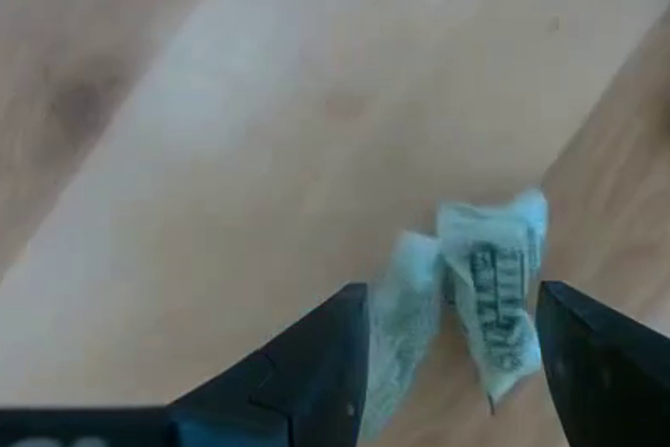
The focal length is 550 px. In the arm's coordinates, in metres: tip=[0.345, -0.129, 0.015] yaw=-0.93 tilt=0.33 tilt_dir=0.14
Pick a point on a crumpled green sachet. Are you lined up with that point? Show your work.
Crumpled green sachet: pixel (486, 291)
Where the gripper would land: (446, 294)
Offset right in the image ≈ 0.008 m
Offset up in the image ≈ 0.001 m
Image right, in the arm's axes = (cos(yaw), sin(yaw)) = (cos(-0.93), sin(-0.93)) = (0.598, -0.802)
Image up, in the arm's axes = (-sin(yaw), cos(yaw)) = (0.802, 0.598)
Move = offset right × image right + offset up × image up = 0.008 × (0.598, -0.802) + 0.001 × (0.802, 0.598) = (0.006, -0.006) m
Target = tip + move = (0.345, -0.129) + (0.006, -0.006) = (0.351, -0.135) m
Distance to move = √(0.006² + (-0.006)²) = 0.008 m
Lined up (within 0.02 m)? 0.008 < 0.02, so yes
